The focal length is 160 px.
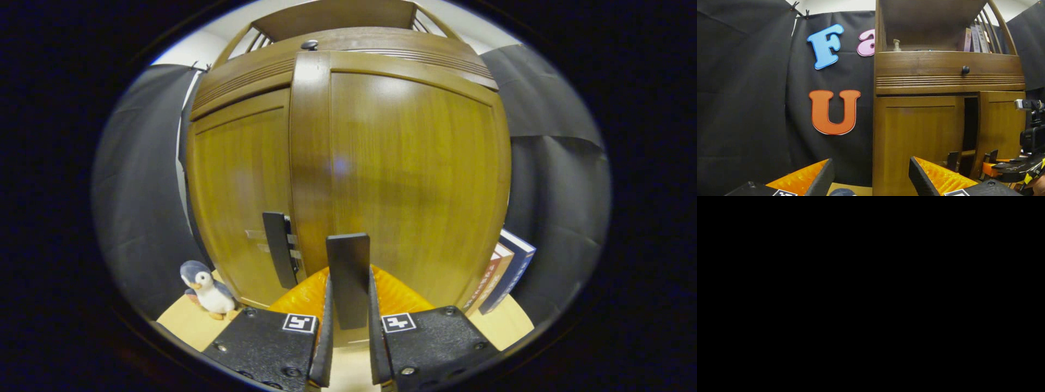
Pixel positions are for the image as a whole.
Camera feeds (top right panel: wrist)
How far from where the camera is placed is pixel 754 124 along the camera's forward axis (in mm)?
578

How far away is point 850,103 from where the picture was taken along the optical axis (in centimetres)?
84.2

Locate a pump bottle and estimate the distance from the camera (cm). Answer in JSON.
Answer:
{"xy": [896, 45], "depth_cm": 81.5}

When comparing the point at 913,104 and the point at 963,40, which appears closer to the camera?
the point at 913,104

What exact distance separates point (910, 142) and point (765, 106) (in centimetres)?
70.0

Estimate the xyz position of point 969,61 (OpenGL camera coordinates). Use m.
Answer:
(0.292, 0.122, -0.376)

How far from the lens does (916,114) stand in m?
0.399

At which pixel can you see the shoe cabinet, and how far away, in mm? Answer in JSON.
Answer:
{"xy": [926, 80], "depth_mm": 397}

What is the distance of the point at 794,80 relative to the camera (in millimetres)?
858

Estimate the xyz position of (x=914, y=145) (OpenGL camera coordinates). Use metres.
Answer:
(0.119, -0.150, -0.399)

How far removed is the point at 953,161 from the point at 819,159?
2.527 ft

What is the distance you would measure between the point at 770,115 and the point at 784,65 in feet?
1.121

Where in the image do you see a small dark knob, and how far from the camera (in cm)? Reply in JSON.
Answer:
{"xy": [965, 71], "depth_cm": 37.3}

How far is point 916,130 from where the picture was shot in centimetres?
39.8

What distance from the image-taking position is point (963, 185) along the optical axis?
0.078 metres

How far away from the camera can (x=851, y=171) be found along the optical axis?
0.836 m

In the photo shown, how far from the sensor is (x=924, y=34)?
0.807 m

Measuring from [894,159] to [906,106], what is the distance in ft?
0.582

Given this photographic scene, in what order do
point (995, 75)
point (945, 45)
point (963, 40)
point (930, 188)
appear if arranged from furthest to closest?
point (945, 45) > point (963, 40) > point (995, 75) > point (930, 188)

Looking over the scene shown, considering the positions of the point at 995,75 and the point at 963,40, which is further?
the point at 963,40
